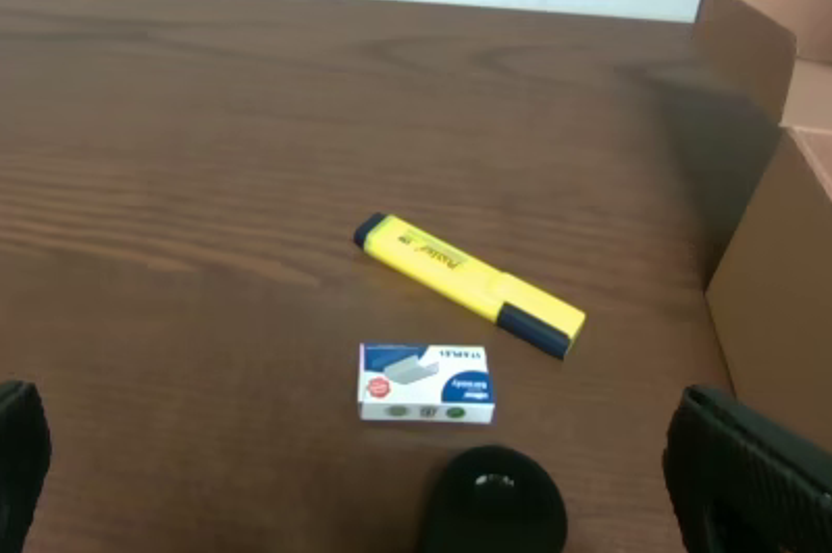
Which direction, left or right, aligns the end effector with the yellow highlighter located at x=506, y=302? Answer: right
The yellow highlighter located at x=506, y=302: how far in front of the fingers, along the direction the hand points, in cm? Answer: 18.0 centimeters
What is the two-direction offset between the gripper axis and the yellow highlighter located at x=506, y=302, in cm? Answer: 7.0 centimeters right, 11.1 centimeters down
